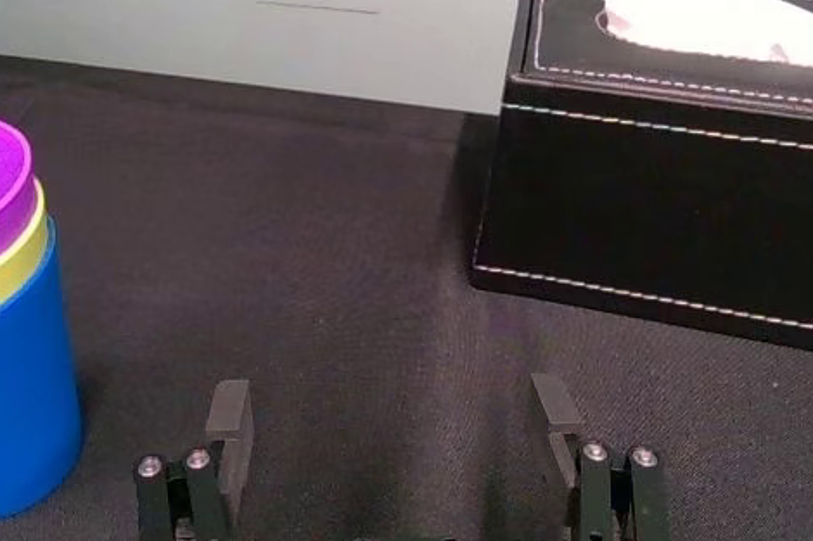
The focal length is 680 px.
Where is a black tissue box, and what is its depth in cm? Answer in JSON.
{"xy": [706, 192], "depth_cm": 22.9}
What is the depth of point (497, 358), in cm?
25.0
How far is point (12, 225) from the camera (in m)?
0.15
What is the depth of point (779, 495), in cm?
20.8
